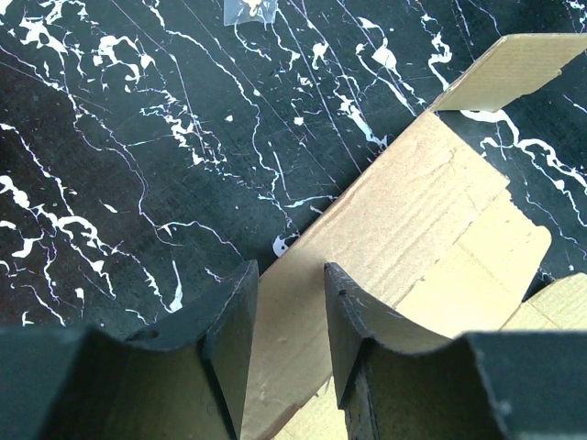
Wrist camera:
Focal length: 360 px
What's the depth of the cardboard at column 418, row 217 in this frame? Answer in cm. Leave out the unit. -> 15.2
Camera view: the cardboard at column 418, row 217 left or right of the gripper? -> right
